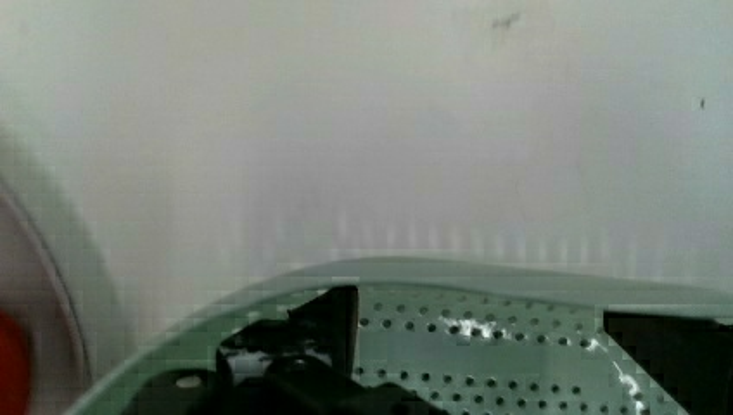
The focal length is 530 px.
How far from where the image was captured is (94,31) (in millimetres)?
191

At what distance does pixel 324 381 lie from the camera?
0.320 feet

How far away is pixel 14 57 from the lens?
0.633 ft

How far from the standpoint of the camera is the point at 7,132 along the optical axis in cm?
19.4

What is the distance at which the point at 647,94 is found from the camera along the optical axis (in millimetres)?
178

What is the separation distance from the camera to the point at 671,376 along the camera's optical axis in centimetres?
13.4

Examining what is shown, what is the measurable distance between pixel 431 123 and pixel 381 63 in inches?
1.07

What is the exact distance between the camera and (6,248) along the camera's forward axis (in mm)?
191

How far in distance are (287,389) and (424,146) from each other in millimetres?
107

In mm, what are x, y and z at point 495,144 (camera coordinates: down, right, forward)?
(-20, 41, 182)

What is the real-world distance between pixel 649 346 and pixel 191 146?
0.517ft

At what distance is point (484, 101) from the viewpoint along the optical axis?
182mm

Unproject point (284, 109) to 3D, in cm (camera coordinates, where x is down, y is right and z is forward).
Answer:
(-3.2, -3.2, 18.6)

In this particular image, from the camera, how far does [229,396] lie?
0.097 metres

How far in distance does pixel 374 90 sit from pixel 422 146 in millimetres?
25

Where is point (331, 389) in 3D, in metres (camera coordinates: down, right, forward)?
(0.033, -0.008, 0.094)

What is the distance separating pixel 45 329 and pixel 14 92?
0.086 meters
